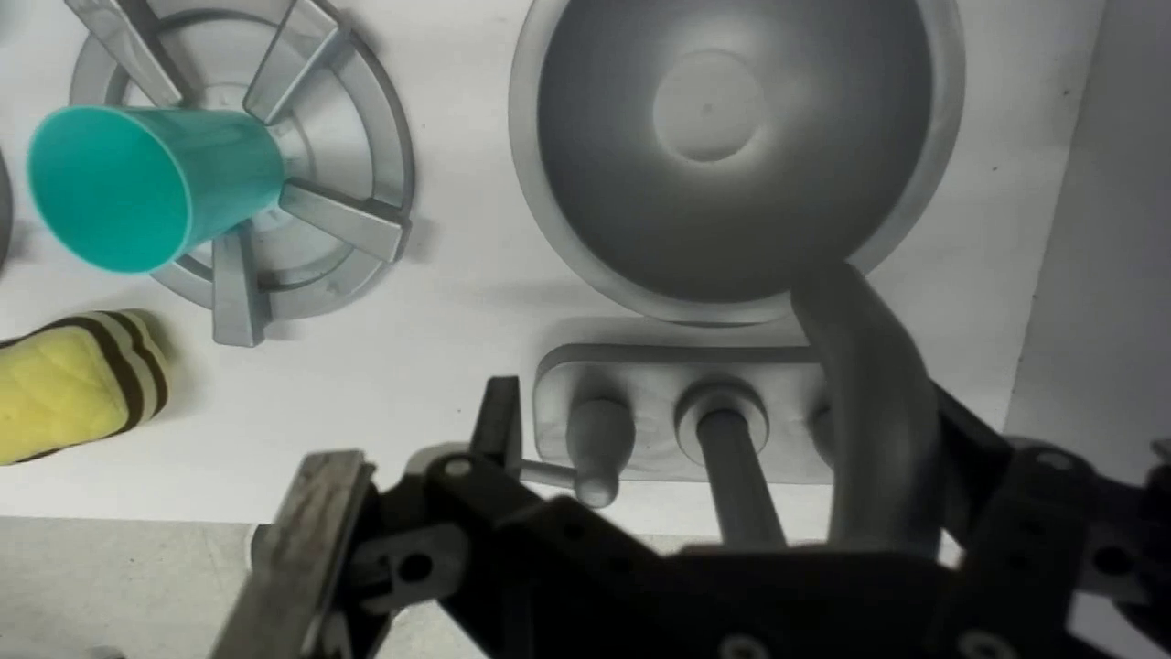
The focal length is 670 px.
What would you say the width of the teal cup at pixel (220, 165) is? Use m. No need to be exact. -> approximately 0.05 m
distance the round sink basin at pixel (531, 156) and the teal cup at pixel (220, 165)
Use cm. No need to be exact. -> approximately 11 cm
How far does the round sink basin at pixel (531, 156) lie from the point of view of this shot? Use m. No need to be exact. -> approximately 0.25 m
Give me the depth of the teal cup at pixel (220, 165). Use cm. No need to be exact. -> approximately 22 cm
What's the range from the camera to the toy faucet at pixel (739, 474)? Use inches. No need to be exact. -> approximately 9 in
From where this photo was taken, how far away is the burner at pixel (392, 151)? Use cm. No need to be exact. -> approximately 26 cm
